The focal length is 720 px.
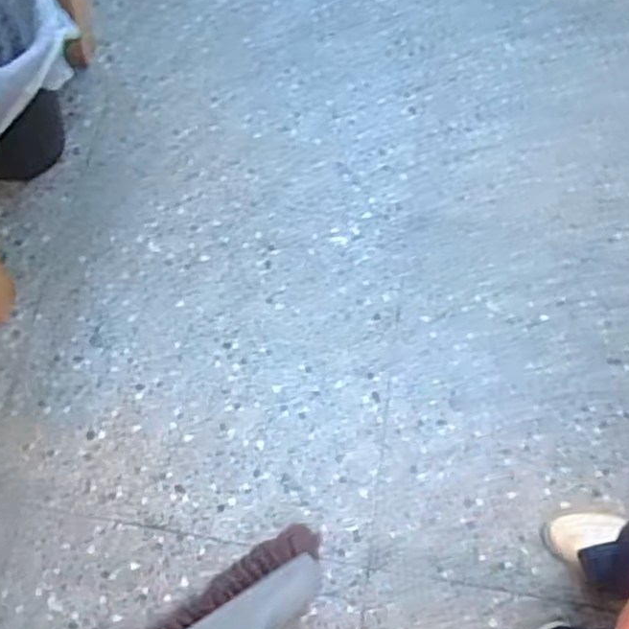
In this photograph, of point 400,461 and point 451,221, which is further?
point 451,221

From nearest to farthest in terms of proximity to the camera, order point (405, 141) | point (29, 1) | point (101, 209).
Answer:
1. point (29, 1)
2. point (101, 209)
3. point (405, 141)

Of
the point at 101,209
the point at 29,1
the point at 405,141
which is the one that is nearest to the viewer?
the point at 29,1

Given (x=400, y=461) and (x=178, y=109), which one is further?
(x=178, y=109)

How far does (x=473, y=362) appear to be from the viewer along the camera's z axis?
1.20 meters

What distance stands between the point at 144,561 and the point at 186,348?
1.120 feet

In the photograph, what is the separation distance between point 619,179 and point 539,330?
37.7 cm

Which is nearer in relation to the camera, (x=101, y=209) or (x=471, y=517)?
(x=471, y=517)

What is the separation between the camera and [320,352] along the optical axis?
118.9 centimetres

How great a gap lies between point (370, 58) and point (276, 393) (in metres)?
0.73

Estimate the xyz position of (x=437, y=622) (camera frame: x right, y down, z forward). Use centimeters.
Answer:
(17.8, 44.6, 102.4)

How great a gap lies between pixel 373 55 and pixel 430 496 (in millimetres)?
877

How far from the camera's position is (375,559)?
3.438 ft

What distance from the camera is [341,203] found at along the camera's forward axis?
131.9cm

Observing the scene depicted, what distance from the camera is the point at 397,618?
1020mm

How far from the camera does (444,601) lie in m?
1.04

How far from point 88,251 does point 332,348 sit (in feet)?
1.46

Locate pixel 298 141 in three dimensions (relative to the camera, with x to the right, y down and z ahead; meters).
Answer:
(-0.031, -0.324, 1.378)

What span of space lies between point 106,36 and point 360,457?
0.95 m

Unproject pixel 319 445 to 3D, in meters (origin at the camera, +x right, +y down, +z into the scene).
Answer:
(0.008, 0.206, 1.123)

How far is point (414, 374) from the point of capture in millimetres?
1186

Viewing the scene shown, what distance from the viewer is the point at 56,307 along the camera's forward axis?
1177 millimetres

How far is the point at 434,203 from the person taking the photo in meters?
1.33
